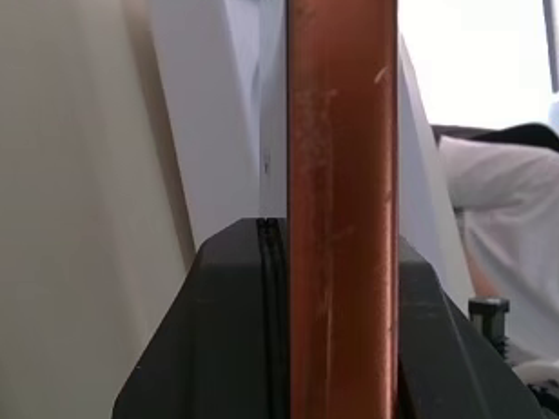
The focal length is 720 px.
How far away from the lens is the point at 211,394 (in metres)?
0.062

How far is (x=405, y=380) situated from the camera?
0.065 meters

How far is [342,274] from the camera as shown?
0.198 feet

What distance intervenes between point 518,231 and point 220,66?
96.2 centimetres

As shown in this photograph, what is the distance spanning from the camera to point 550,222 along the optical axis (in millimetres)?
1077

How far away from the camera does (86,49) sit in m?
0.176

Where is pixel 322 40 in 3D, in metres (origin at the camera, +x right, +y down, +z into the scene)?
(0.004, -0.015, 0.061)

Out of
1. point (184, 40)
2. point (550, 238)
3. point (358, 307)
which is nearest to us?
point (358, 307)

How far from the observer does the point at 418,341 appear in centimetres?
7.0

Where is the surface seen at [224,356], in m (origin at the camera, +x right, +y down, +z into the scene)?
(-0.005, 0.013, 0.066)

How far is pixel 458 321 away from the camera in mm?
75

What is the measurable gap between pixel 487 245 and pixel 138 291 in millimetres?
979

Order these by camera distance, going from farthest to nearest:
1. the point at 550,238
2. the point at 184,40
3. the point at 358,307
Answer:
the point at 550,238
the point at 184,40
the point at 358,307

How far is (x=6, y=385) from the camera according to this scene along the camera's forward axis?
0.123 metres

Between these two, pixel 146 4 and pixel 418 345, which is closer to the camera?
pixel 418 345

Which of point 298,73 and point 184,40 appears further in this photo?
point 184,40

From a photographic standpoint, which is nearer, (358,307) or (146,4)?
(358,307)

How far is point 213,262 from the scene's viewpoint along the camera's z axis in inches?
3.07

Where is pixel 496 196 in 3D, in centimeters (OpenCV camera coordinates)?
(32.4, -2.0, 109.6)

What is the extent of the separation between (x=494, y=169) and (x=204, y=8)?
0.976 metres

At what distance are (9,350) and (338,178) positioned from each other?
89 millimetres

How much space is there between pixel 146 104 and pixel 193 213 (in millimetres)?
33
